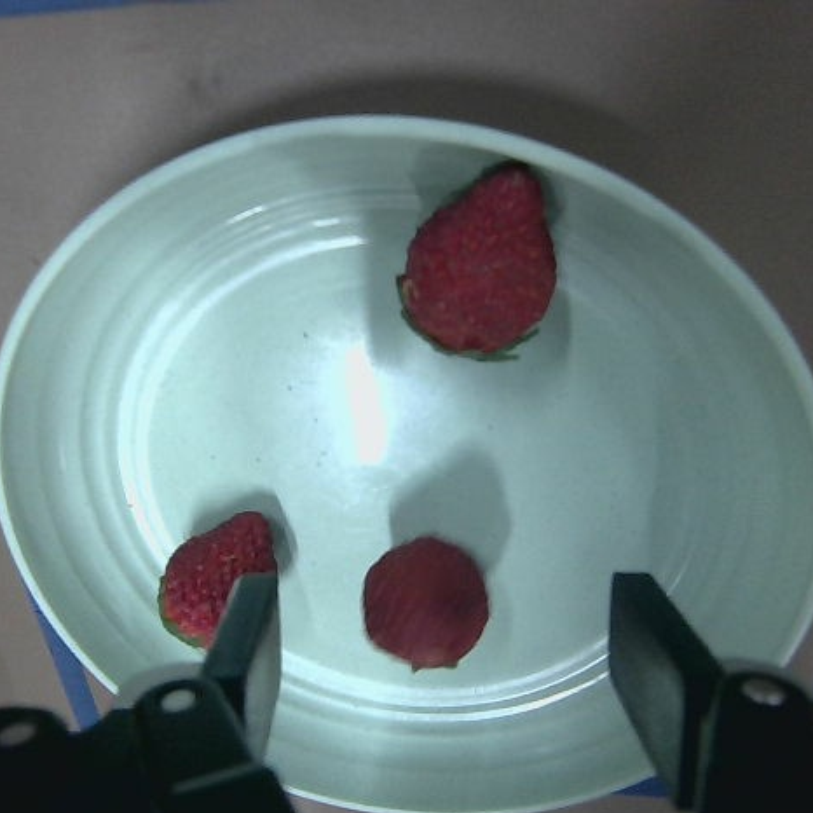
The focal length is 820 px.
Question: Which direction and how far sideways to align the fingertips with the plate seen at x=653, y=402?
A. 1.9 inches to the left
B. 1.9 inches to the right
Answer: B

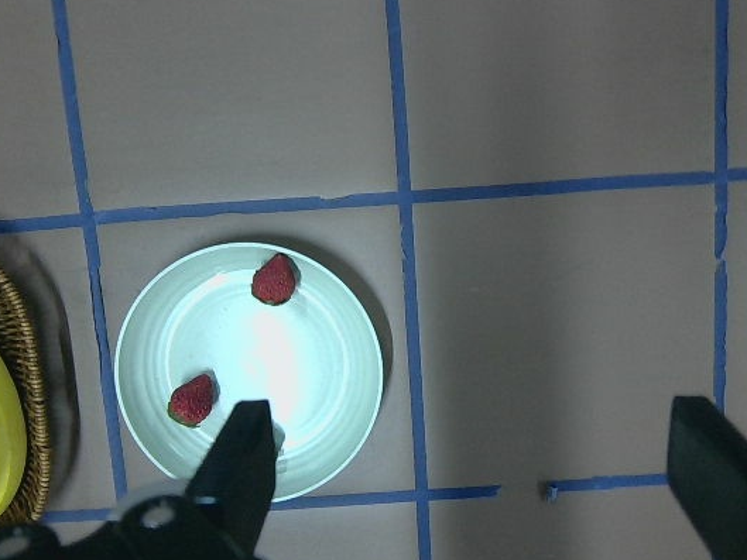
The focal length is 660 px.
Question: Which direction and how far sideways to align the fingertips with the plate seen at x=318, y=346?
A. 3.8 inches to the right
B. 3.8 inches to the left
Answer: B

